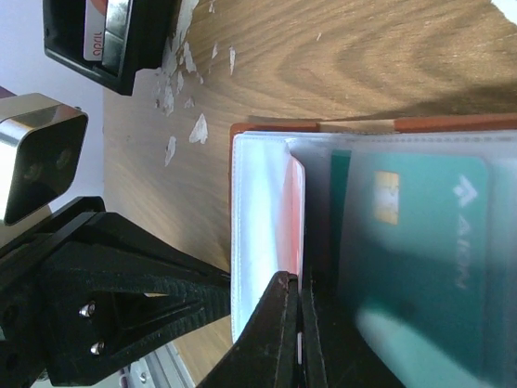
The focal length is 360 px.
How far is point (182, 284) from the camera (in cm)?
16.0
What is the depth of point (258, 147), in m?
0.139
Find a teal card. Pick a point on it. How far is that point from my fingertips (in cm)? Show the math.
Where the fingertips would meet: pixel (300, 291), depth ≈ 9.6 cm
Teal card: pixel (411, 258), depth ≈ 8.9 cm
Ahead = object depth − fingertip depth = 8.9 − 9.6 = -0.7 cm
Right of the fingertips ≈ 2.7 cm
Down from the fingertips ≈ -1.0 cm
Total distance = √(ahead² + right² + down²) = √((-0.7)² + 2.7² + (-1.0)²) = 3.0 cm
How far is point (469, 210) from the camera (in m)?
0.077
